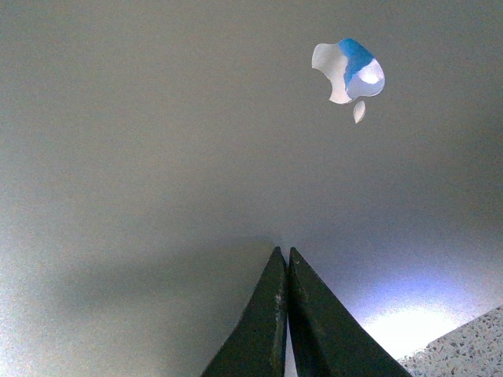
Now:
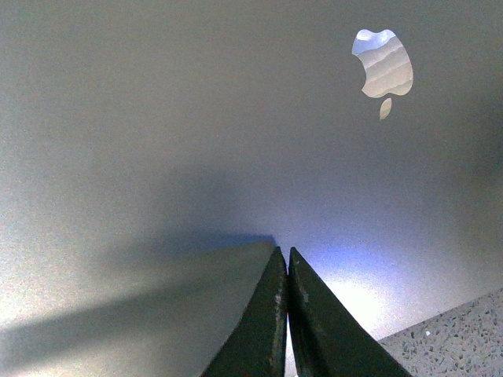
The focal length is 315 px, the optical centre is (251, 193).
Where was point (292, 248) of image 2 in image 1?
on the gripper
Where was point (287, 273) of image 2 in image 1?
on the gripper
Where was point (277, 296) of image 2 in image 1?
on the gripper
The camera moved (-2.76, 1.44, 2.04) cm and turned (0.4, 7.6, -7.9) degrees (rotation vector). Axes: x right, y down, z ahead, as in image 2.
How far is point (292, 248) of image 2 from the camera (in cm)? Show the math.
Match in image 1: it moves with the camera, so can't triangulate
Depth ≈ 9.4 cm
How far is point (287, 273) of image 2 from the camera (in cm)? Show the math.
Match in image 1: it moves with the camera, so can't triangulate
Depth ≈ 8.4 cm
